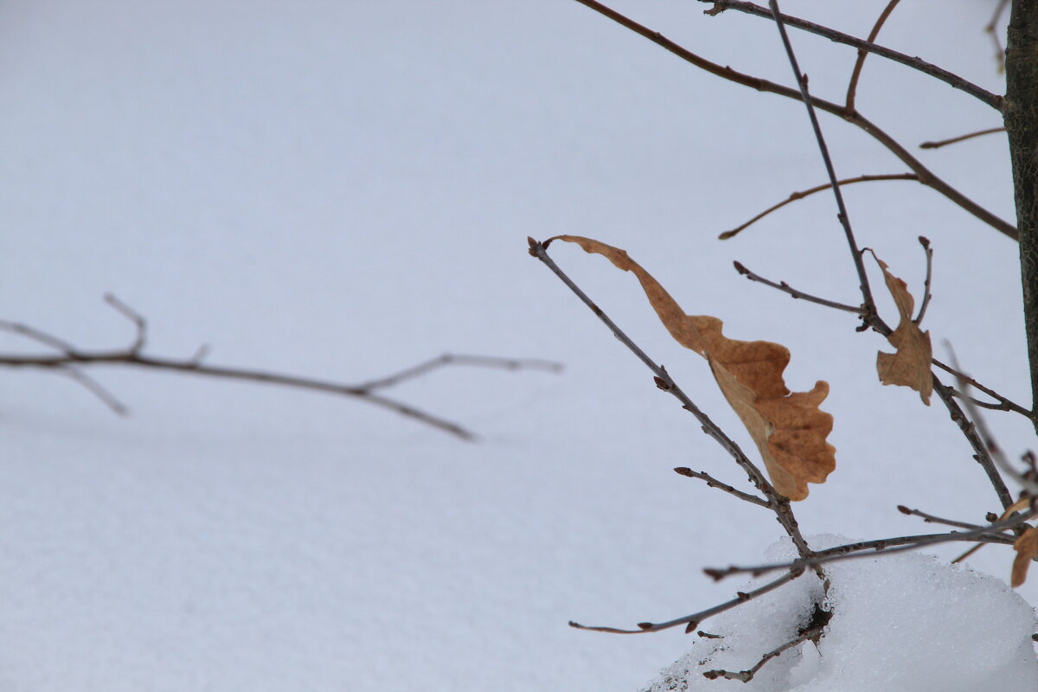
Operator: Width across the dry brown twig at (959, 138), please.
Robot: 0.2 centimeters
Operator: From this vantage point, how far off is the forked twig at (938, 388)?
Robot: 33.5 centimeters
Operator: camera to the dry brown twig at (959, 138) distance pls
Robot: 39.8 centimeters
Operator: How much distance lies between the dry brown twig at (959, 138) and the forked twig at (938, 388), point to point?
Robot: 10.4 centimeters
